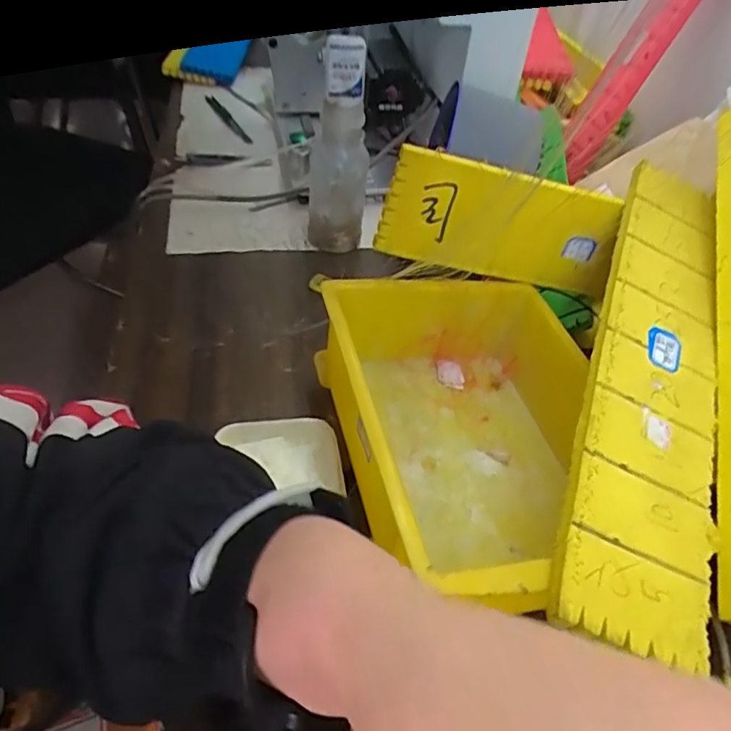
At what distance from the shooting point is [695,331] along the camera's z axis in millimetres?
367

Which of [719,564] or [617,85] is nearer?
[719,564]

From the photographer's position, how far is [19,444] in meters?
0.240

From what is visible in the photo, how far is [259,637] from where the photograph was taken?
17.9 cm

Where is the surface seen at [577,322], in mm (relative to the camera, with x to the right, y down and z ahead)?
(179, -36, 487)

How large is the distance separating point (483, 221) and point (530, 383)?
0.141 metres

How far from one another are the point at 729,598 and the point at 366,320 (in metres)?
0.288

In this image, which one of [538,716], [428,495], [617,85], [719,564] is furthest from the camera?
[617,85]

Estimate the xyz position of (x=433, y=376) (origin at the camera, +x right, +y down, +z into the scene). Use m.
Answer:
(0.056, 0.009, 0.473)

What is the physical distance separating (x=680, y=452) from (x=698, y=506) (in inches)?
1.22

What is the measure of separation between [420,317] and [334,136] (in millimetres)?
213

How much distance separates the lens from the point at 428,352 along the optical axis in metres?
0.472

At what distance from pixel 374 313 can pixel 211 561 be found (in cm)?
27.7

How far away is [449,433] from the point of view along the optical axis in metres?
0.426

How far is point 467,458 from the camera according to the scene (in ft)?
1.353

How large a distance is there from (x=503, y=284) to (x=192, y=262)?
32.7cm

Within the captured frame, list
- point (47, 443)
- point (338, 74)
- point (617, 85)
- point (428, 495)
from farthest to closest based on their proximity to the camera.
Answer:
point (617, 85) > point (338, 74) > point (428, 495) > point (47, 443)

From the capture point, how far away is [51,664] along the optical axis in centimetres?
24.7

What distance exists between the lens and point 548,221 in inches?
17.57

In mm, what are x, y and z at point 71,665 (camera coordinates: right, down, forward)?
(-126, 128, 247)

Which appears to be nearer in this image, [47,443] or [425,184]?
[47,443]

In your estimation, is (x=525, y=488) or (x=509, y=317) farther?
(x=509, y=317)

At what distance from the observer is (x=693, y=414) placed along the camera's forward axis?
0.334 metres
